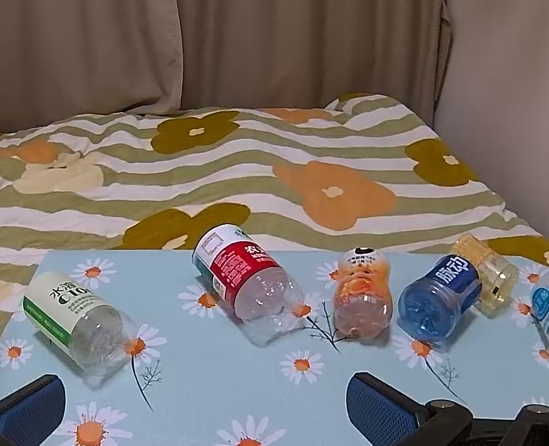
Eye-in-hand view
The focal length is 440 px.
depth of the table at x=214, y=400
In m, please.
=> 0.349
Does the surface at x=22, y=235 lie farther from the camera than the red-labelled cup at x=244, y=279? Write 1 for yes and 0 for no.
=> 1
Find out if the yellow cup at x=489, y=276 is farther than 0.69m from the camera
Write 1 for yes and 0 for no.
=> 0
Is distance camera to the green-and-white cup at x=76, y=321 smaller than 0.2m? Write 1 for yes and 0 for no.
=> 0
